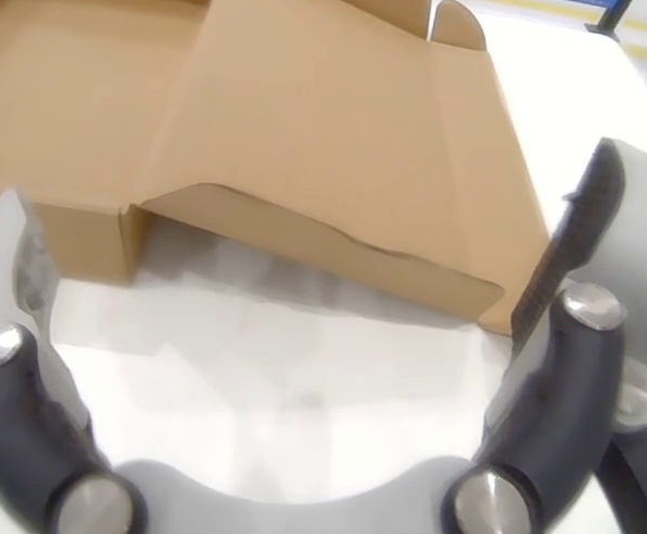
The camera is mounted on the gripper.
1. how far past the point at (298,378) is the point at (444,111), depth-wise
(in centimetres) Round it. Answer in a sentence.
In this image, the point at (444,111) is behind the point at (298,378) by roughly 13 cm.
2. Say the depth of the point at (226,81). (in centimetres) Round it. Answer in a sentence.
The depth of the point at (226,81) is 32 cm.
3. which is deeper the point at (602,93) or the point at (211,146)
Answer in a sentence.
In this photo, of the point at (602,93) and the point at (211,146), the more distant one is the point at (602,93).
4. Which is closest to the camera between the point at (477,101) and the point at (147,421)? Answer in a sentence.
Measured from the camera, the closer of the point at (477,101) and the point at (147,421) is the point at (147,421).
